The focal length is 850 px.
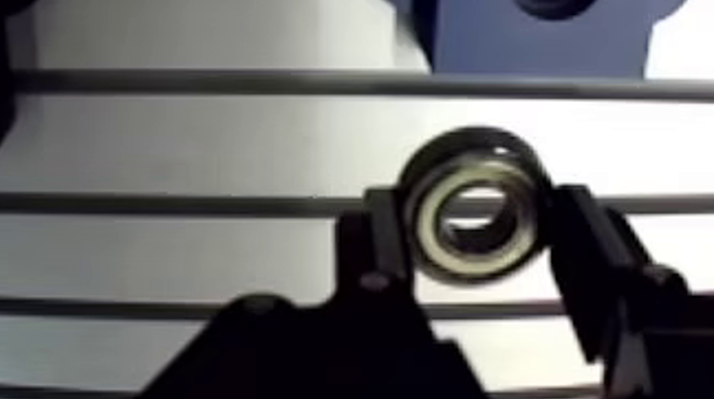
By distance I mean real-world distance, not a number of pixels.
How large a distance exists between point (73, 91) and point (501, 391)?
0.740ft

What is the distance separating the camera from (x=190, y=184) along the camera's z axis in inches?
12.14

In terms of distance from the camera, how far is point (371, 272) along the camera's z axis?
143mm

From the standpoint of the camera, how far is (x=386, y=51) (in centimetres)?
28.8

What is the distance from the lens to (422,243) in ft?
0.58

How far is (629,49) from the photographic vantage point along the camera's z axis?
0.27 meters

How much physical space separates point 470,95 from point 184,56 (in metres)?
0.10

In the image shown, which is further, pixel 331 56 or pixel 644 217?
pixel 644 217

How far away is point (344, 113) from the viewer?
29.9cm

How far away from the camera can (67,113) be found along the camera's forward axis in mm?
291

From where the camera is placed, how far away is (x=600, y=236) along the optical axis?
153 millimetres

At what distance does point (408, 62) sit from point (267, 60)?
49 mm

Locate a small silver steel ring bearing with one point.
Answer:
(477, 210)

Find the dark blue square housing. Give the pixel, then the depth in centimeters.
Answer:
(470, 1), 25.5 centimeters

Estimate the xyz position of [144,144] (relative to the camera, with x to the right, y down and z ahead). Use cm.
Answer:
(-7.7, -2.0, 29.9)

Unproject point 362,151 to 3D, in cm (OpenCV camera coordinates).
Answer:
(0.2, -1.8, 30.7)

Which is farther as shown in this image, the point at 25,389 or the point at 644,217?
the point at 25,389

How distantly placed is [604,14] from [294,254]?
14.7 cm

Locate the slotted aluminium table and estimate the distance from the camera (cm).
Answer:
[197, 155], 30.3 cm

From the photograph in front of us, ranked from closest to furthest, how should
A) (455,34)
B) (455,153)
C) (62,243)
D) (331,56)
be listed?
1. (455,153)
2. (455,34)
3. (331,56)
4. (62,243)
